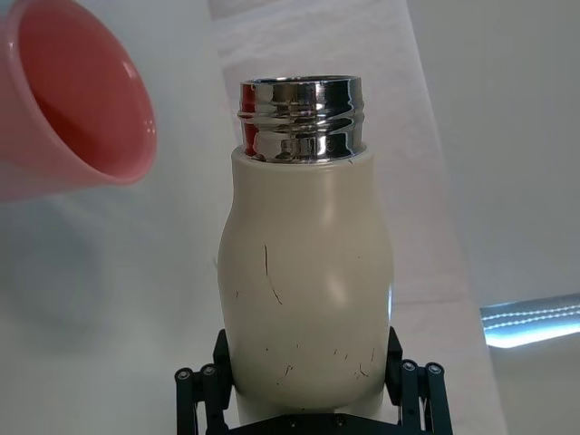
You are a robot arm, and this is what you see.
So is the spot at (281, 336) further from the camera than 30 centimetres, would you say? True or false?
false
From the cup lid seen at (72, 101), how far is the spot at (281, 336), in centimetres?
roughly 13.7 centimetres
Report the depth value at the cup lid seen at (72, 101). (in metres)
roughly 0.157 metres
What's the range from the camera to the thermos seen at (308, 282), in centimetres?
roughly 11.6 centimetres
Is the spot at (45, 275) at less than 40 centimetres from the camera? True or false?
true
